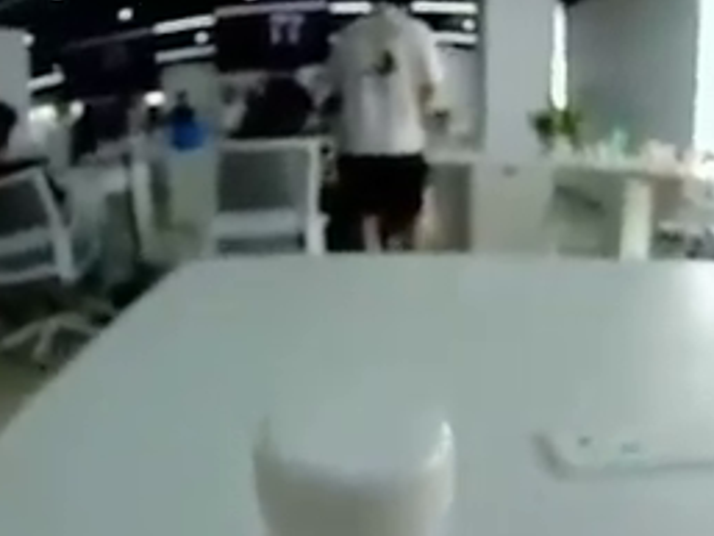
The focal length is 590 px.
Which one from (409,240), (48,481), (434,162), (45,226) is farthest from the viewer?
(434,162)

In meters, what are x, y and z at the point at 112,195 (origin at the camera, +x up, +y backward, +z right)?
(0.479, -3.310, -1.447)

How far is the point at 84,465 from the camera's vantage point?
0.383m

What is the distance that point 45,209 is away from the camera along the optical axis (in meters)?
2.288

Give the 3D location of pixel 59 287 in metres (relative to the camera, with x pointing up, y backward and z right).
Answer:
(-0.033, -2.372, -1.305)

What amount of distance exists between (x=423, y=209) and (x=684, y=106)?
9.378ft

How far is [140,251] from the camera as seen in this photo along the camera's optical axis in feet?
11.243

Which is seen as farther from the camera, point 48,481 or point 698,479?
point 48,481

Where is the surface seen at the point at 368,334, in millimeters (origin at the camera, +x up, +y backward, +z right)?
(-69, -614, 12)

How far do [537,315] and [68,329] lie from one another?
97.34 inches

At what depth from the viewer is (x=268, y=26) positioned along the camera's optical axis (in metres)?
2.901

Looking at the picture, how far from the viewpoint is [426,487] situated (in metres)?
0.081

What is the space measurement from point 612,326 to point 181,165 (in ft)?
10.468

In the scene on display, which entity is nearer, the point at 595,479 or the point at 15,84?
the point at 595,479

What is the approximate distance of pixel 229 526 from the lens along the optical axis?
31.8 cm

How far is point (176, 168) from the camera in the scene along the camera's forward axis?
3428 mm

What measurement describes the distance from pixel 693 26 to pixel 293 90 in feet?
11.145

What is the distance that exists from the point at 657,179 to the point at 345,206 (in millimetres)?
1832

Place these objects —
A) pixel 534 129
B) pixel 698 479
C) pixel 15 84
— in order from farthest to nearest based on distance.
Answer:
pixel 15 84
pixel 534 129
pixel 698 479

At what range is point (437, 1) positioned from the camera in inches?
227.51

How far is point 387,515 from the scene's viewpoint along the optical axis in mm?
79

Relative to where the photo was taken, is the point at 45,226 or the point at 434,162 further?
the point at 434,162

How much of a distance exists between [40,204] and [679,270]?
2.365 metres
